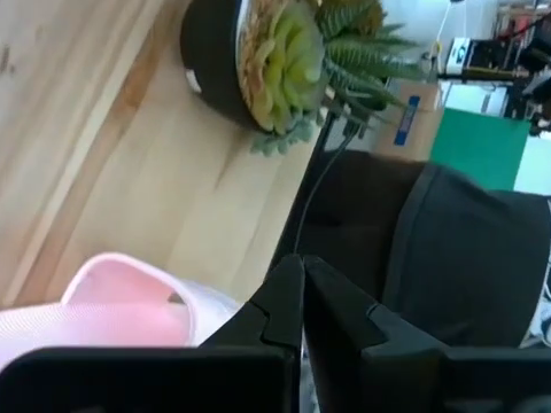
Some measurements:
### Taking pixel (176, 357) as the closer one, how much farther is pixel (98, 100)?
roughly 16.1 centimeters

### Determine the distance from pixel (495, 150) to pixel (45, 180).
roughly 327.4 centimeters

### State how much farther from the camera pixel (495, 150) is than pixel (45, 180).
roughly 269.2 centimeters

